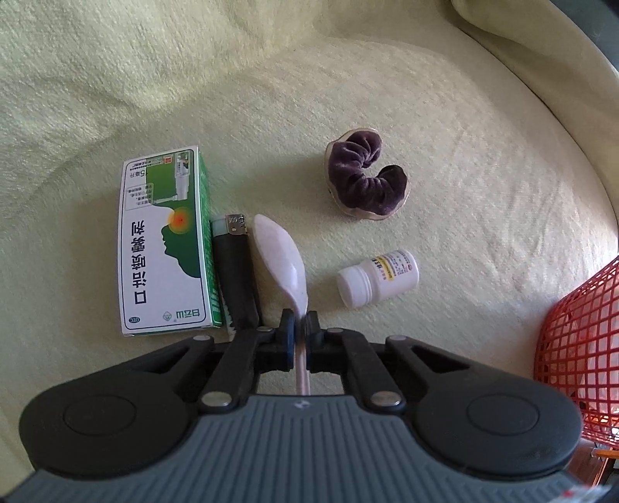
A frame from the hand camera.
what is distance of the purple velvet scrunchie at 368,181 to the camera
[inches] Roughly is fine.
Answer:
7
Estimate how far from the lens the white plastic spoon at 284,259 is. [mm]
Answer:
145
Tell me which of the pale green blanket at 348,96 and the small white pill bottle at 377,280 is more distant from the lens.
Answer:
pale green blanket
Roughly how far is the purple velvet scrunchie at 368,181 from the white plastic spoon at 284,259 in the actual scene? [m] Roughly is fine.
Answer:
0.07
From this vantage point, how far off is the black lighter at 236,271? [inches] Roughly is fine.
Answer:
7
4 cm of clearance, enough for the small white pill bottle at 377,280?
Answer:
Yes
